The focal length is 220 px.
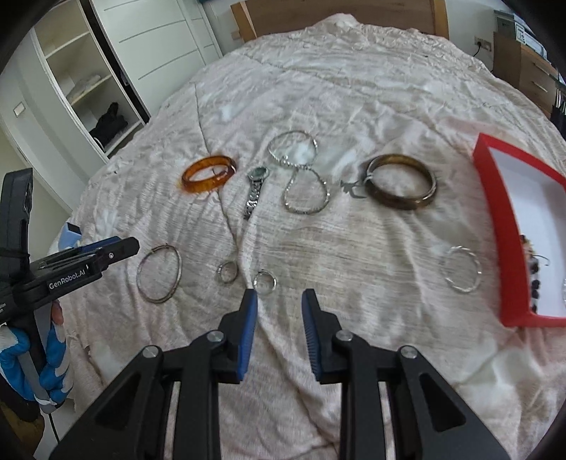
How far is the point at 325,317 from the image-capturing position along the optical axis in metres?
0.083

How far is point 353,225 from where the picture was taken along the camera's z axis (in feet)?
0.557

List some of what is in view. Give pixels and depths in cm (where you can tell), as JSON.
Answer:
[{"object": "wooden headboard", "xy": [378, 12]}, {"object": "silver hoop", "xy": [462, 269]}, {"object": "amber bangle", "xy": [209, 173]}, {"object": "red box", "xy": [495, 226]}, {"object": "watch", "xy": [255, 191], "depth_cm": 22.6}, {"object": "silver chain", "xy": [301, 173]}]

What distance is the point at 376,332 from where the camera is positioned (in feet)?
0.408

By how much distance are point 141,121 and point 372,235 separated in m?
1.371

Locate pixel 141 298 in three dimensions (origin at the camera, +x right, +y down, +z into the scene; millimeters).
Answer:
(-156, 68, 202)

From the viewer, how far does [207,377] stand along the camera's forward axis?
0.175 feet

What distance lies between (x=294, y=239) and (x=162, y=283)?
0.150 m

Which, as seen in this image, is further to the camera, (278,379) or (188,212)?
(188,212)

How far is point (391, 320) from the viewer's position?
12.5 cm

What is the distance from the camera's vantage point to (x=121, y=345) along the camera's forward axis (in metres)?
0.168

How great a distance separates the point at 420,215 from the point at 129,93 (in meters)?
1.407

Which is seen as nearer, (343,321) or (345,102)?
(343,321)

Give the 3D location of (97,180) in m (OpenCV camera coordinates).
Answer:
(-0.519, -0.163, 0.436)

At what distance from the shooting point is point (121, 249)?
0.548 ft

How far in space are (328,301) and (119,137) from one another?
1.335 m

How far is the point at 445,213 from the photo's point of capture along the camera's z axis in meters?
0.149

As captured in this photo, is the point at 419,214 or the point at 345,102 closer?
the point at 419,214
